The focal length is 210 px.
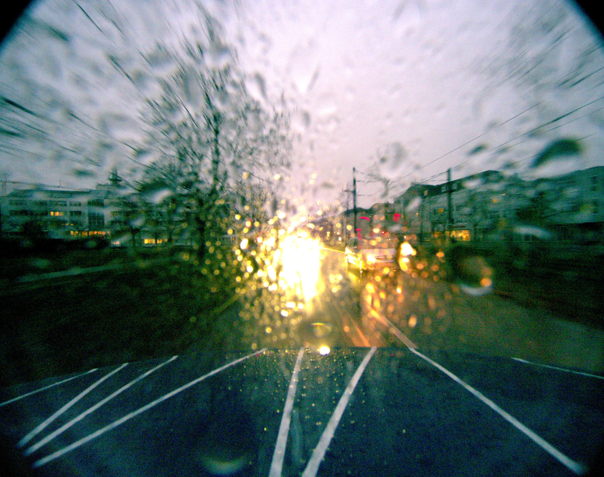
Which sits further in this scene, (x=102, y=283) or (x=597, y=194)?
(x=597, y=194)

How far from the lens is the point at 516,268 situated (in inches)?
364

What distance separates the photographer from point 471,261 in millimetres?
11753

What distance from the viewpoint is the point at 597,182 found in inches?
1211

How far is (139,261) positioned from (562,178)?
5859 centimetres

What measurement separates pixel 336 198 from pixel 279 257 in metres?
11.1

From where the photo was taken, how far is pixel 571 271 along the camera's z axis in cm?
815

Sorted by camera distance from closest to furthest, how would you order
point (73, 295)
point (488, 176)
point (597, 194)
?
1. point (73, 295)
2. point (597, 194)
3. point (488, 176)

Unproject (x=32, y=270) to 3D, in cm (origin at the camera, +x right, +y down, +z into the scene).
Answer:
(-1567, 173, 1227)

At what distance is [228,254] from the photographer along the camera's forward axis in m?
23.8

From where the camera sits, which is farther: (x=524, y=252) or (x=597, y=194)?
(x=597, y=194)

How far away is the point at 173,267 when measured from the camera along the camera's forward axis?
1342 centimetres

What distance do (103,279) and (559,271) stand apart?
1862 cm

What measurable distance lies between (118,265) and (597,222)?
61.5 m

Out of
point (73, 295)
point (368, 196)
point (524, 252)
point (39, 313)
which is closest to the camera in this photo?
point (39, 313)

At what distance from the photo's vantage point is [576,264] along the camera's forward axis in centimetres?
1005

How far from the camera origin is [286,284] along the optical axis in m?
8.10

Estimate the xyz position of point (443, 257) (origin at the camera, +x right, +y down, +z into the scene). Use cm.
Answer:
(977, 113, 1479)

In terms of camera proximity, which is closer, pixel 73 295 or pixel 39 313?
pixel 39 313

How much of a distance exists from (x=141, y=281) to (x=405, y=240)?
5657 cm

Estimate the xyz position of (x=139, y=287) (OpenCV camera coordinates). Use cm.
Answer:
(-583, 164, 754)

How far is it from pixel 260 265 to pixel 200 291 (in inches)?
261

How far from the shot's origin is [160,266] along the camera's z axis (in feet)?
45.4
